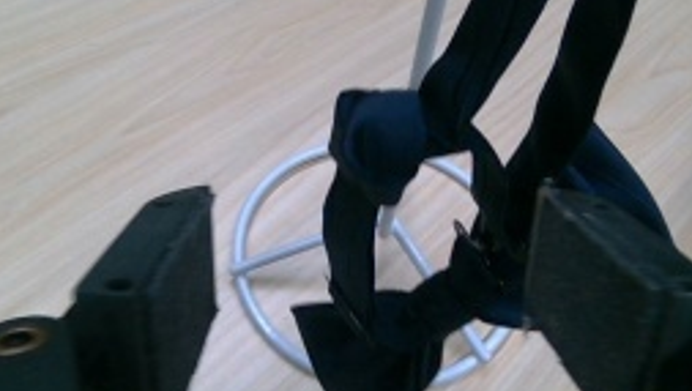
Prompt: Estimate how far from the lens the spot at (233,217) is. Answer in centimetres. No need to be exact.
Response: 29 centimeters.

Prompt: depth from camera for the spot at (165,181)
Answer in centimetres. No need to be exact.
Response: 30 centimeters.

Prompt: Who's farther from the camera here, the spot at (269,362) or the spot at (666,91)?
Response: The spot at (666,91).

